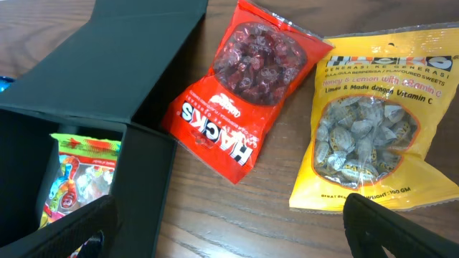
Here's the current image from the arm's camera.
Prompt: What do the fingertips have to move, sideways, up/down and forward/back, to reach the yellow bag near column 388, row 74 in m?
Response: 0.129 meters to the right / 0.033 meters up / 0.117 meters forward

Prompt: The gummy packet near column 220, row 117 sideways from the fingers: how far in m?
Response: 0.007 meters to the left

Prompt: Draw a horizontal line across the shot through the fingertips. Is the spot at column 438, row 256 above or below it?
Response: below

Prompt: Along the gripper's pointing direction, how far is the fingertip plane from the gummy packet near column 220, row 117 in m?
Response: 0.136 meters

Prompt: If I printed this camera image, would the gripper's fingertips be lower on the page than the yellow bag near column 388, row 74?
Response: yes

